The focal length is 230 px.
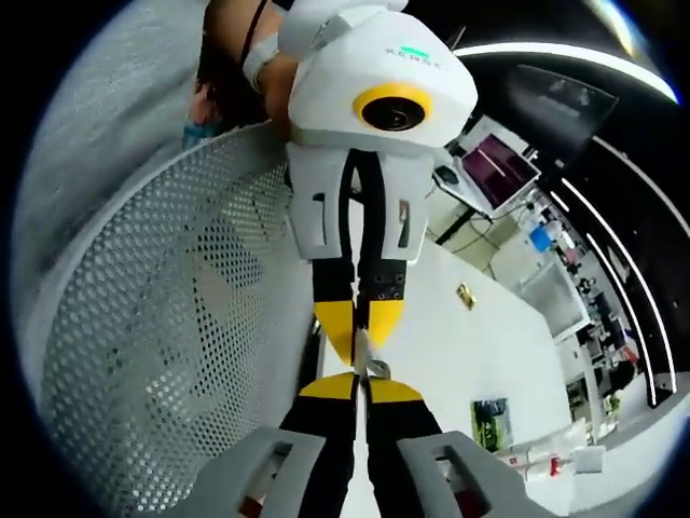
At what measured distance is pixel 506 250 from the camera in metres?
2.586

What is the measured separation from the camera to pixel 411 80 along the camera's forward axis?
5.0 cm

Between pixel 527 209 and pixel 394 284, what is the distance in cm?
355.7

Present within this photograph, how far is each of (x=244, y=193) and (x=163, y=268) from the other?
0.069 meters

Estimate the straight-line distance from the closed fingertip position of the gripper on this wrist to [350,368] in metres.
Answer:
0.152

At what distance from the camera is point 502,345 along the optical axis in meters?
0.485

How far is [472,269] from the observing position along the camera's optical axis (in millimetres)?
635

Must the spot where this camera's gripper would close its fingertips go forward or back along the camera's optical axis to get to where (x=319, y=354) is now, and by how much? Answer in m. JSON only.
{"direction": "forward", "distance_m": 0.143}

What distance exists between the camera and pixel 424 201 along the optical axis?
0.382 feet

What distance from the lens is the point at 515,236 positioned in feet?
8.145

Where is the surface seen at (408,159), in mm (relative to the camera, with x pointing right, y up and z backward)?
(26, 58, -108)

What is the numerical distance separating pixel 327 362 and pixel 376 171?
0.220 m

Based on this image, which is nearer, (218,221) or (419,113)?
(419,113)

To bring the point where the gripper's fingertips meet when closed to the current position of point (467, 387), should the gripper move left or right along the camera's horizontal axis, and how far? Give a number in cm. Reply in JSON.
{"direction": "right", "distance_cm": 18.3}

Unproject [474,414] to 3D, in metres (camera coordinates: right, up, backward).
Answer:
(0.204, -0.255, -0.304)

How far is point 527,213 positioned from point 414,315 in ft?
10.788

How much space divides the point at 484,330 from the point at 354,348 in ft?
1.556

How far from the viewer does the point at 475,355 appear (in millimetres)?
404

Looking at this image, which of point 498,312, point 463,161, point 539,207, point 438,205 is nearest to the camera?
point 498,312

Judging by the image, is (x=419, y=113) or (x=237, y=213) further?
(x=237, y=213)

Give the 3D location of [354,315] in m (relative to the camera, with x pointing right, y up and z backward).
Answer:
(-0.003, -0.025, -0.122)

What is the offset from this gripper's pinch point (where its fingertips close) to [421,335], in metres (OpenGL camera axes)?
(0.092, -0.053, -0.232)

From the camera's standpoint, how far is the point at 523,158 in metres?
0.559

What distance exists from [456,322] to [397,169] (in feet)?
1.324

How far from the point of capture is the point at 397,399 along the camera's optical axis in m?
0.080

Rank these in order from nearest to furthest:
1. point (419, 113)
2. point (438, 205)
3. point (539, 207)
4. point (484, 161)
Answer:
point (419, 113), point (484, 161), point (438, 205), point (539, 207)

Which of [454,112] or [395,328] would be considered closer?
[454,112]
